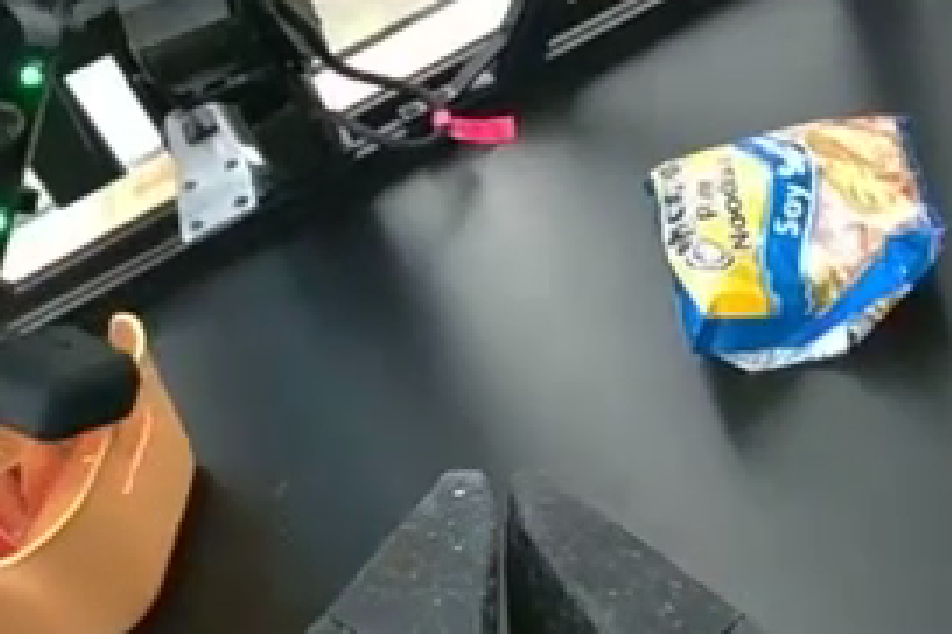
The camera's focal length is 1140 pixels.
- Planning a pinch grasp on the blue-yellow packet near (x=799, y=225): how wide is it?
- It measures about 9.5 cm.
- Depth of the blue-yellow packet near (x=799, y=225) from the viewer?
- It's 43.8 cm away.
